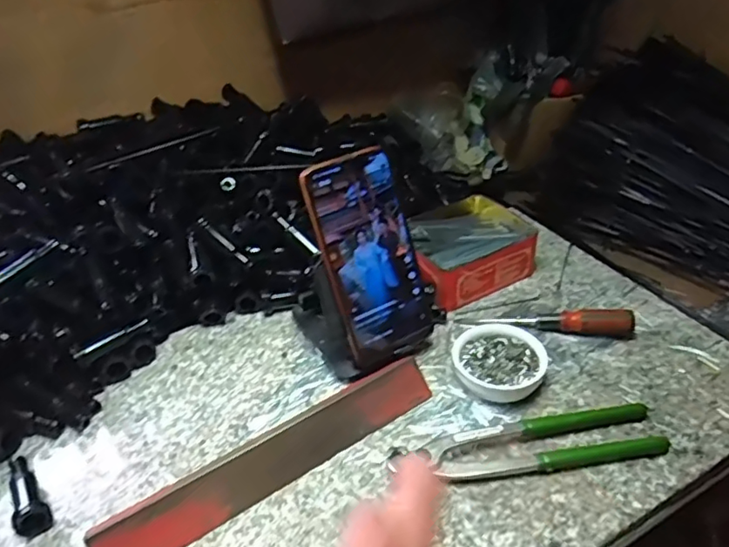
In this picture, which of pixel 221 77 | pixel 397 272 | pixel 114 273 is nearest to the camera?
pixel 397 272

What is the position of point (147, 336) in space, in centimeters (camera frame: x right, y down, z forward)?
(-19.5, 5.7, 52.5)

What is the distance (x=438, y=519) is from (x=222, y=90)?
55.8 cm

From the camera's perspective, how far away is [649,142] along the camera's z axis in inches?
26.14

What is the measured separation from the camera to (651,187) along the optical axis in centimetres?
65.9

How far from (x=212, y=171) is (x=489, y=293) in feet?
1.017

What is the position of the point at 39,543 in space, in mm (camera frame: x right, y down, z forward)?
(-218, 182, 392)

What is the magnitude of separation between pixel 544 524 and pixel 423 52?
0.656 meters

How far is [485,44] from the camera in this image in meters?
0.788

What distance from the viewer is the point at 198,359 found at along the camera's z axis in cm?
52.8

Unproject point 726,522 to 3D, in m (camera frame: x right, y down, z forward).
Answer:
(0.466, 0.320, 0.750)

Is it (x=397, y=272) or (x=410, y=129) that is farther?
(x=410, y=129)

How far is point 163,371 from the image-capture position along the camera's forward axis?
51.8 cm

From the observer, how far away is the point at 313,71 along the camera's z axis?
905mm

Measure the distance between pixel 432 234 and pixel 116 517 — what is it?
0.372 metres

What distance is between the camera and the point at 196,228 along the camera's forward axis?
562 millimetres

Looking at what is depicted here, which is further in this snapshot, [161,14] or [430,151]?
[430,151]

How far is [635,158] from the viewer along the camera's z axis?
663 millimetres

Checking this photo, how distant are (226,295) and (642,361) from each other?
378mm

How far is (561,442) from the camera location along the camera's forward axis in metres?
0.435

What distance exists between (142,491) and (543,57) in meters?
0.683

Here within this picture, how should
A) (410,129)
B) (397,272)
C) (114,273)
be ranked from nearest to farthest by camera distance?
(397,272) → (114,273) → (410,129)

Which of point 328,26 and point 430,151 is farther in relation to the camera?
point 430,151
